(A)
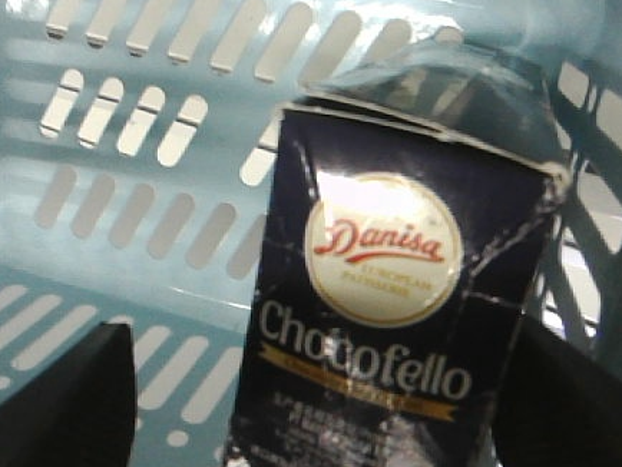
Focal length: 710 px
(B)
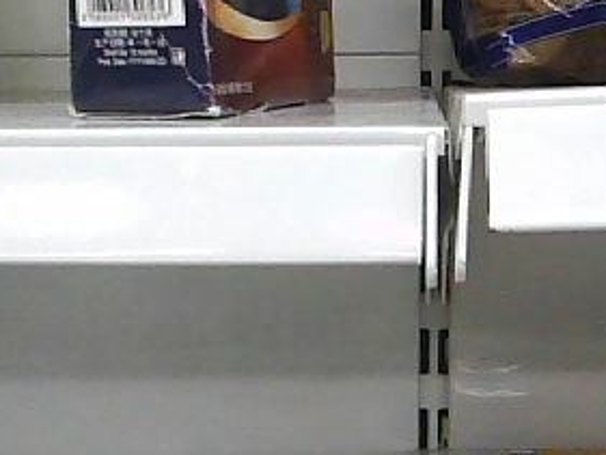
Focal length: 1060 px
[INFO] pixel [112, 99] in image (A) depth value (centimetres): 28
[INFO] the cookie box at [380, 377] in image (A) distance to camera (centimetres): 10
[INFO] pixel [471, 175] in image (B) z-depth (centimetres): 25
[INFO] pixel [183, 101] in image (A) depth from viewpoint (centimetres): 26
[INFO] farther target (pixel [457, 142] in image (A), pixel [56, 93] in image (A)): pixel [56, 93] in image (A)
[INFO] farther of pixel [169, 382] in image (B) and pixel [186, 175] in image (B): pixel [169, 382] in image (B)
